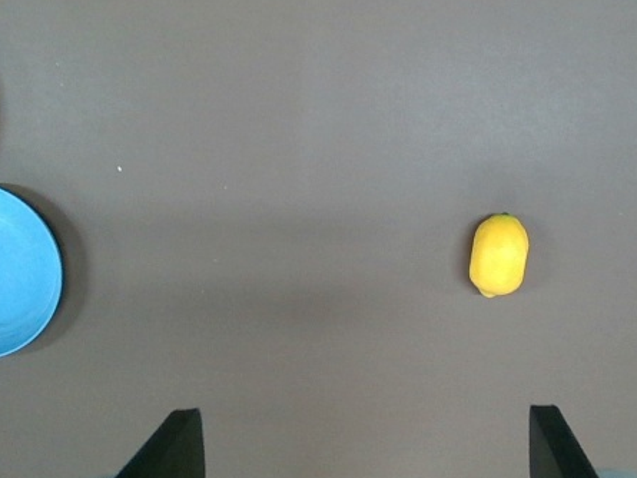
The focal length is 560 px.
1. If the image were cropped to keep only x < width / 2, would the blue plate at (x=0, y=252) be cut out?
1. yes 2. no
2
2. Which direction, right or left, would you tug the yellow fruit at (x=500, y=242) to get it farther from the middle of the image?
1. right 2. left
1
